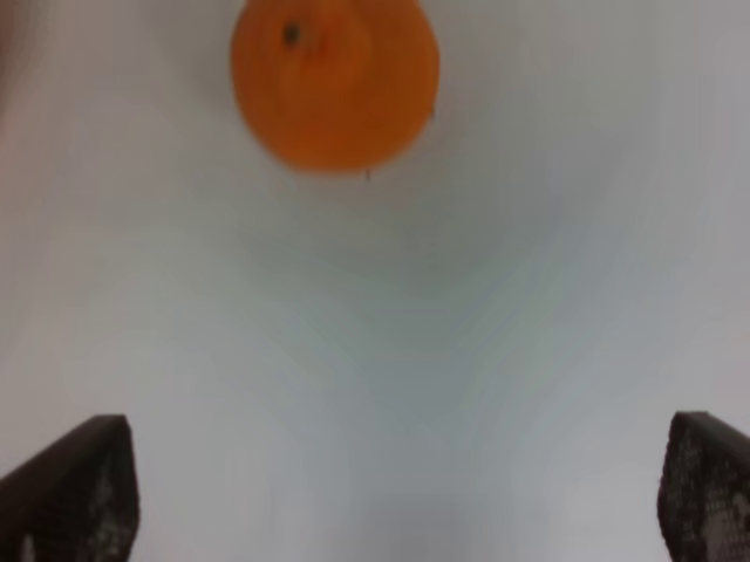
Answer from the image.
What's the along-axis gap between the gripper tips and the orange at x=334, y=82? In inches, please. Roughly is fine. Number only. 7
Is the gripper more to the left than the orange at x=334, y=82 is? no
